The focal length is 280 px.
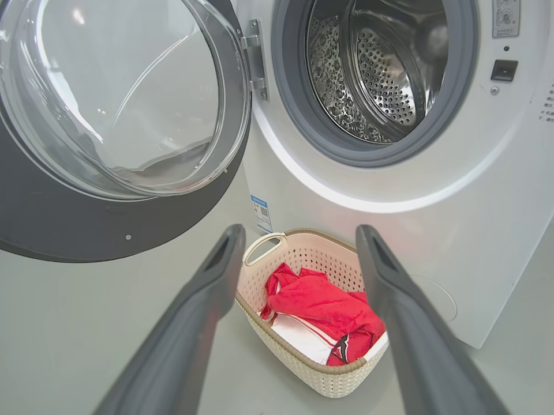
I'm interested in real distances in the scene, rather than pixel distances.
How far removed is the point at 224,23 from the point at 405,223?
428 mm

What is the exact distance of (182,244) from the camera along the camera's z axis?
34.28 inches

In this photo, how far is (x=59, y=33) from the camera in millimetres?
306

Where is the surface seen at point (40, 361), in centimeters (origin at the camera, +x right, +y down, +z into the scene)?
(-50.2, 32.3, 56.9)

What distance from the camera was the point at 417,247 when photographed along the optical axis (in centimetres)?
46.2

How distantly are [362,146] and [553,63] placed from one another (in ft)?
0.892

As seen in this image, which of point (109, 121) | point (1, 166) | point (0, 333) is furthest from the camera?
point (0, 333)

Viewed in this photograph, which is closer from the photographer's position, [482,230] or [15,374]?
[482,230]

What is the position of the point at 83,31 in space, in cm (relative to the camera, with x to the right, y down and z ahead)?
(-21.3, -19.4, 32.4)

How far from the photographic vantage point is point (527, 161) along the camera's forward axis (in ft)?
1.015

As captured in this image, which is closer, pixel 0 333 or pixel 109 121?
pixel 109 121

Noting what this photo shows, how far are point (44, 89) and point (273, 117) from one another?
14.43 inches

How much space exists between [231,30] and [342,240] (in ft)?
1.375

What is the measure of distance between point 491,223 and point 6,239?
579 mm

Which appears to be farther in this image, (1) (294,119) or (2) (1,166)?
(1) (294,119)

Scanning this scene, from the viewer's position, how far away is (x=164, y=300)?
0.680 metres

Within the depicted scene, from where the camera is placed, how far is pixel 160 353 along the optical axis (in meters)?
0.062

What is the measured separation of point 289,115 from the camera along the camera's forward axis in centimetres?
54.8

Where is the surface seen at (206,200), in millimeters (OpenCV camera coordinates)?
(-124, -11, 499)

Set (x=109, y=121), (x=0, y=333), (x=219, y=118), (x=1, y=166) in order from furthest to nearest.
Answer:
(x=0, y=333), (x=219, y=118), (x=109, y=121), (x=1, y=166)

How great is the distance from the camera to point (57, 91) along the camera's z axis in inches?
12.36

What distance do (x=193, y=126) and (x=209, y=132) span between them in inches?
1.19

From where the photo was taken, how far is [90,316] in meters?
0.662
